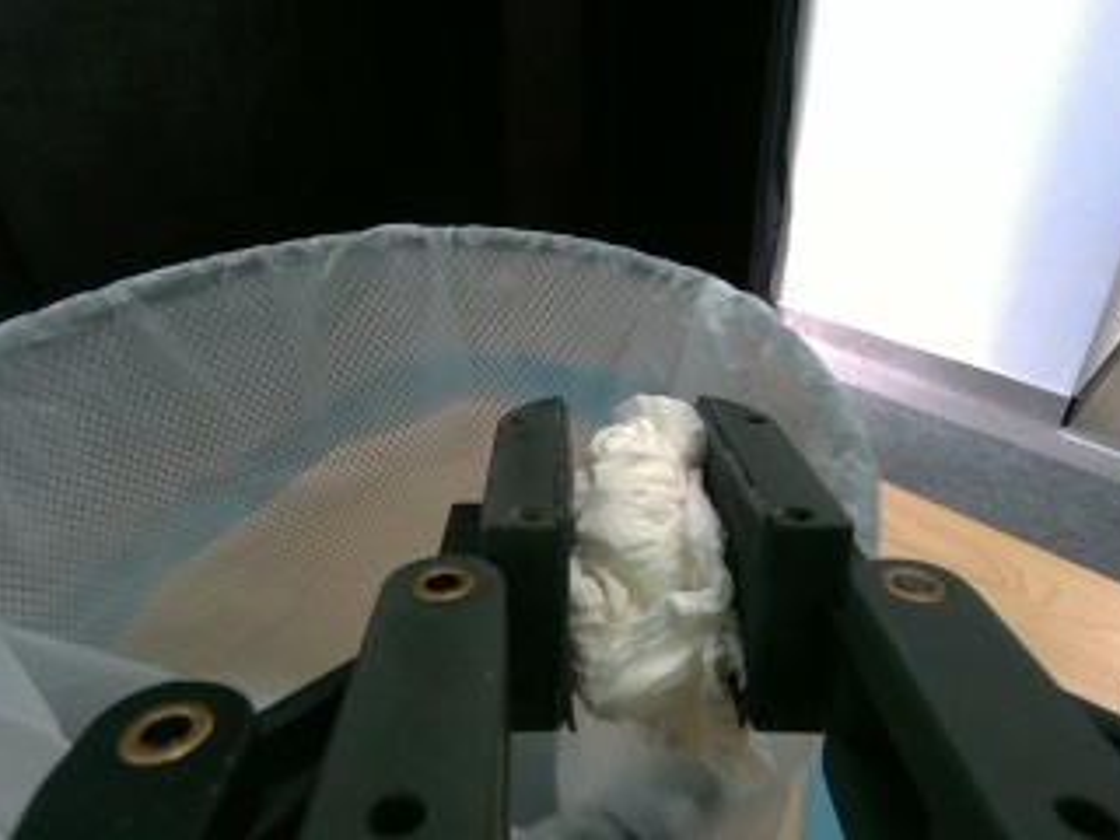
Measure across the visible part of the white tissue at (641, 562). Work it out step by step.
True span ≈ 4.2 cm
Opposite edges: (614, 426), (679, 752)
Apparent span = √((679 − 614)² + (752 − 426)²) = 332 px
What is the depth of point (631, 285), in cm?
24.3
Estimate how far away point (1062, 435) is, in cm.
160.5
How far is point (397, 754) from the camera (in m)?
0.052
